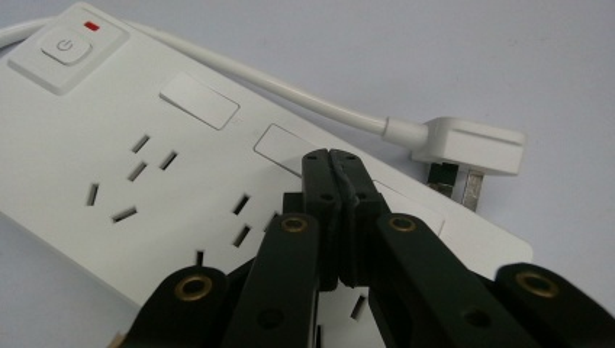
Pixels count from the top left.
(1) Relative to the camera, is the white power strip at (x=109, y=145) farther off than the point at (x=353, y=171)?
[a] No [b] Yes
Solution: [b] Yes
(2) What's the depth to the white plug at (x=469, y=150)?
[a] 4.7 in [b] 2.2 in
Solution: [a] 4.7 in
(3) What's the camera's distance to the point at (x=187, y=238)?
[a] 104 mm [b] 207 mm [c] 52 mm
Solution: [a] 104 mm
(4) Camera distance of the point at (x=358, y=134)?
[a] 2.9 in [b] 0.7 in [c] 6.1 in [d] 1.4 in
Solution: [c] 6.1 in
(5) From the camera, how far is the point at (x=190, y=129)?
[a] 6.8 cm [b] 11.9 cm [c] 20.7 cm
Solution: [b] 11.9 cm
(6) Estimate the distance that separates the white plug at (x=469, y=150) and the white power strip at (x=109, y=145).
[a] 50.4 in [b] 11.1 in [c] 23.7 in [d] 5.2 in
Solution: [d] 5.2 in
